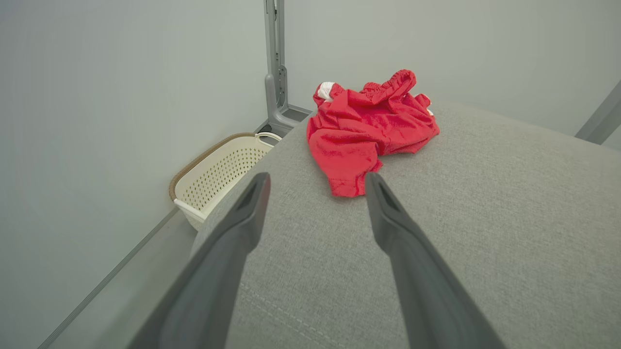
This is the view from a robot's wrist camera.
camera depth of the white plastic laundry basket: 0.604 m
